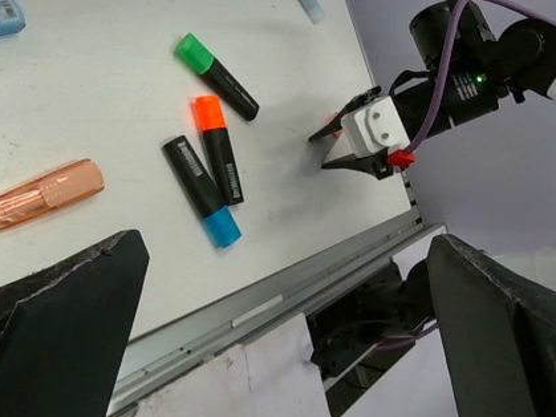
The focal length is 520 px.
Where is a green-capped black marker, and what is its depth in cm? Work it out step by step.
Position in the image: (190, 48)
Edge pixels: (180, 40), (255, 115)
Span in the image = sqrt((255 - 180)^2 + (115 - 40)^2) = 106 px
Actual span ≈ 10.6 cm
Depth = focal length * actual span / span in the image = 520 * 10.6 / 106 = 52.0 cm
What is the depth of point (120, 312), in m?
0.131
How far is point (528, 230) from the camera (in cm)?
77.1
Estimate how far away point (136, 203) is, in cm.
41.7
